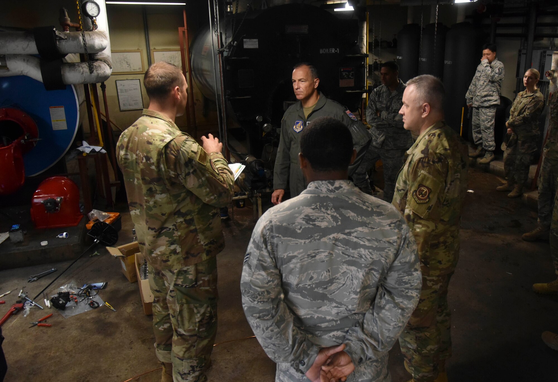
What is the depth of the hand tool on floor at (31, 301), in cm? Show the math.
Edges: (19, 291), (42, 309)
Real span ≈ 24.4 cm
Span in the image = √((42 − 19)² + (309 − 291)²) = 29 px
Focal length ≈ 420 px
Depth = focal length × real span / span in the image = 420 × 24.4 / 29 = 353.4 cm
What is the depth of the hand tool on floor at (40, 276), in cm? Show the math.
Edges: (27, 280), (57, 269)
Real span ≈ 28.8 cm
Span in the image = √((57 − 27)² + (280 − 269)²) = 32 px
Depth = focal length × real span / span in the image = 420 × 28.8 / 32 = 378.0 cm
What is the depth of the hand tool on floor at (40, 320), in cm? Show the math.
Edges: (30, 326), (51, 325)
Real span ≈ 15.9 cm
Span in the image = √((51 − 30)² + (326 − 325)²) = 21 px
Depth = focal length × real span / span in the image = 420 × 15.9 / 21 = 318.0 cm
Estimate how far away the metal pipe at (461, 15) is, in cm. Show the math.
Edges: (461, 4), (460, 22)
Real span ≈ 33.9 cm
Span in the image = √((461 − 460)² + (22 − 4)²) = 18 px
Depth = focal length × real span / span in the image = 420 × 33.9 / 18 = 791.0 cm
